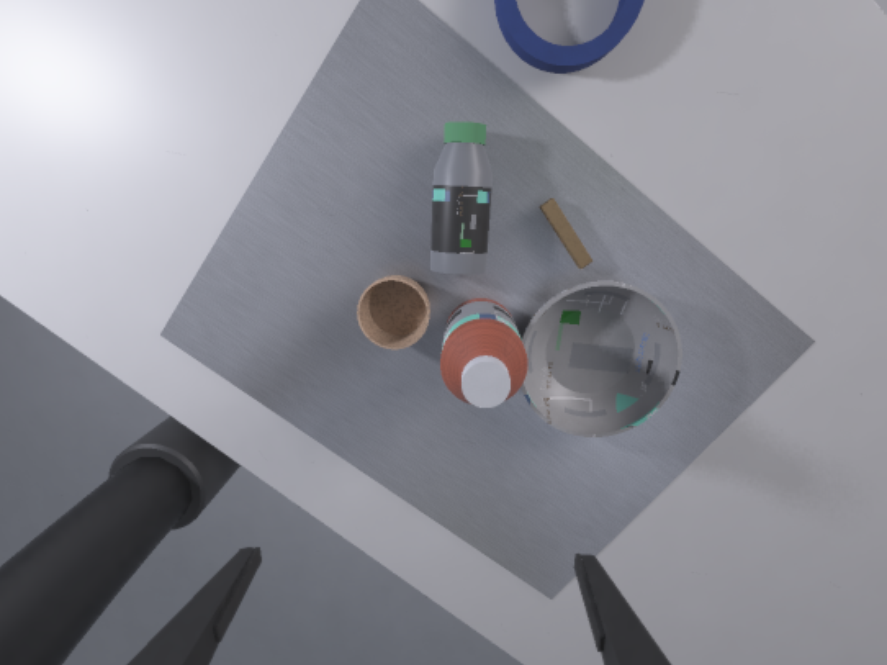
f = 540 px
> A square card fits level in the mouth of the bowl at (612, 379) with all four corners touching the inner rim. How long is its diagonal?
12 centimeters
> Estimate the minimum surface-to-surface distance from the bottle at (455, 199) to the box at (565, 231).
4 centimeters
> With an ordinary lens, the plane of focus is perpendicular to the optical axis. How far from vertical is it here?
76 degrees
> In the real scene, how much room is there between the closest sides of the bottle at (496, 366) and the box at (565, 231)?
7 centimeters
